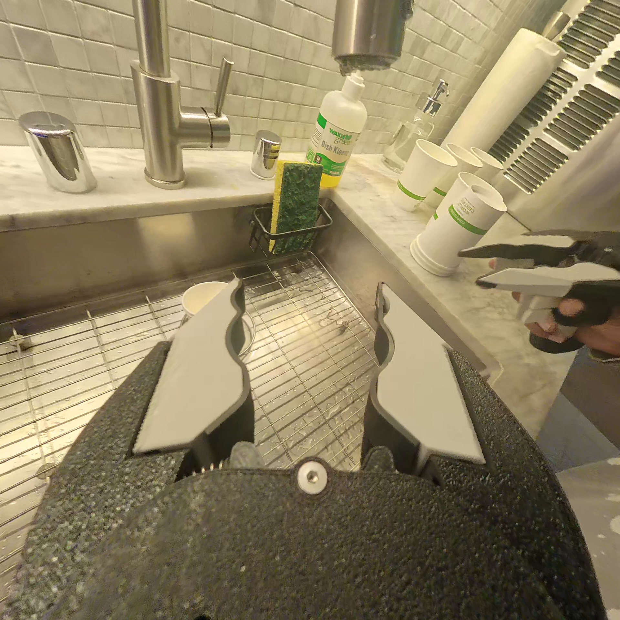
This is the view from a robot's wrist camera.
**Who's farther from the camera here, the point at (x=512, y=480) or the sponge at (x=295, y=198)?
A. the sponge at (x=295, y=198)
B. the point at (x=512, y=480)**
A.

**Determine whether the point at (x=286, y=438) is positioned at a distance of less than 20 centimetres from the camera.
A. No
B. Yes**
A.

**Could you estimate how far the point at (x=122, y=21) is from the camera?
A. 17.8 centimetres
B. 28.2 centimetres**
B.

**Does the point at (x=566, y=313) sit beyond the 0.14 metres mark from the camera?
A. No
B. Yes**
B.

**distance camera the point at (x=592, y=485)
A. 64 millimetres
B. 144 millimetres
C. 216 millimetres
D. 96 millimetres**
C.

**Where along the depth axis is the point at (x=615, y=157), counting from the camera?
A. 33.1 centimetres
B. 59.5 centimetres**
B.

